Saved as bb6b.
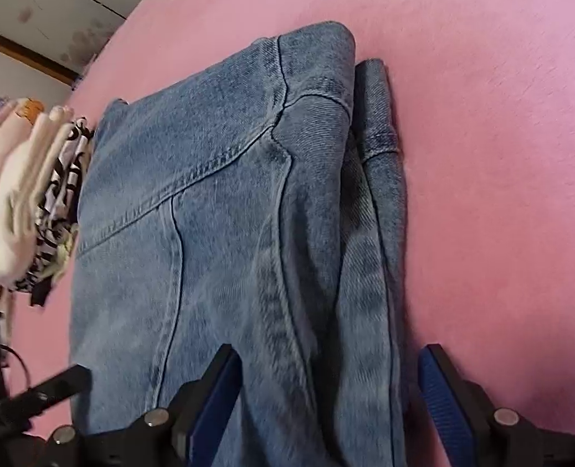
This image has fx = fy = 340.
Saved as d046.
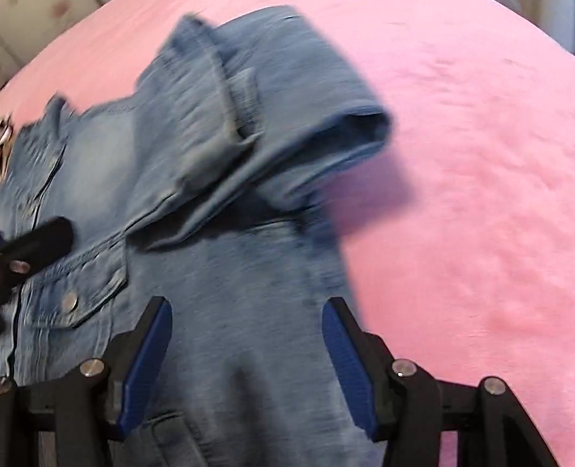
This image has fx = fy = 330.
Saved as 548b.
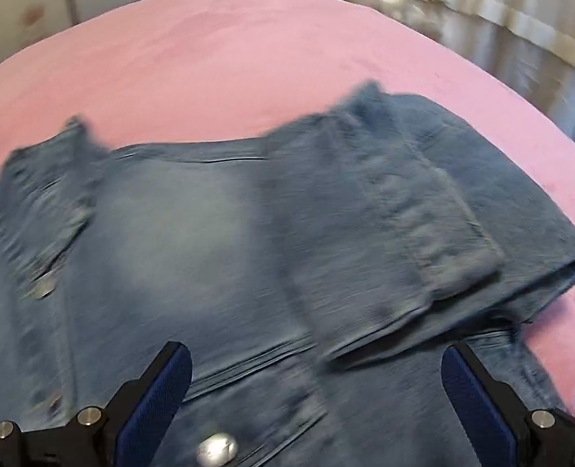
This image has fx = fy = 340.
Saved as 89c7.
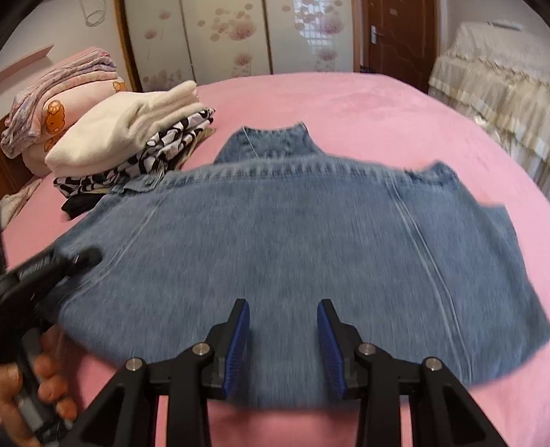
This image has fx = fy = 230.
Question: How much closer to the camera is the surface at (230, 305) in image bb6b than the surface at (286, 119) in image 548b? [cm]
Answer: 16.6 centimetres

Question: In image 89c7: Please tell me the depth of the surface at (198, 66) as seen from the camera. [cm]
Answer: Approximately 163.7 centimetres

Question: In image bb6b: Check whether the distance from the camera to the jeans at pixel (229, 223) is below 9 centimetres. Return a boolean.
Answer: False

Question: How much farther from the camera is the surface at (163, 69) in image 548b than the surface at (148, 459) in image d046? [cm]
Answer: 30.1 centimetres

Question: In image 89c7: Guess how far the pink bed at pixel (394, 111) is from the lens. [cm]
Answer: Approximately 48.2 centimetres

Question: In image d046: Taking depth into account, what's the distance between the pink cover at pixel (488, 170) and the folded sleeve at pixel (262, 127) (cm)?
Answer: Approximately 12.8 centimetres

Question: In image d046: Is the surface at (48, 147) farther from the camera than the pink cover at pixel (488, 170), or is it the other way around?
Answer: The surface at (48, 147)

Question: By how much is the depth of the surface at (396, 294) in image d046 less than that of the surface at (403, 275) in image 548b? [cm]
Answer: 2.8 centimetres

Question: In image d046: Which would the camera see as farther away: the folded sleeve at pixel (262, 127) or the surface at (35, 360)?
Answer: The surface at (35, 360)

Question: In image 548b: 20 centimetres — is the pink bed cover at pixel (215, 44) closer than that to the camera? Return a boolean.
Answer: False

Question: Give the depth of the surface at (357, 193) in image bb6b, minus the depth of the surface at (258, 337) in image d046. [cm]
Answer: -2.9 centimetres

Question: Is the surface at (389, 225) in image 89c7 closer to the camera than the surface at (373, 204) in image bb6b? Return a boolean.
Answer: False

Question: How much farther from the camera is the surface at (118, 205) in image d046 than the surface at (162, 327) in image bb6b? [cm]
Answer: 6.2 centimetres

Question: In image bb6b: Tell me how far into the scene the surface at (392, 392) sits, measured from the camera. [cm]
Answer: Approximately 9.4 centimetres

